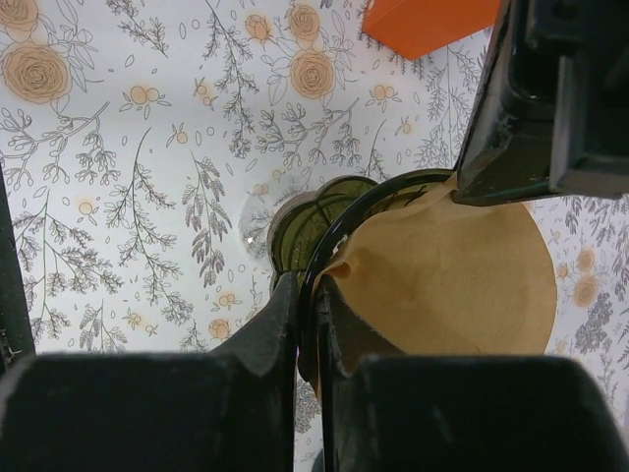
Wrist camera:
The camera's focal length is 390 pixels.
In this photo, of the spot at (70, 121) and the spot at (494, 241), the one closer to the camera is the spot at (494, 241).
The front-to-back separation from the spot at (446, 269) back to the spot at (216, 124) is 15 cm.
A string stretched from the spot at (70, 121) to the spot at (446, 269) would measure 28 cm.
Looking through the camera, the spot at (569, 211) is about 45 cm away.
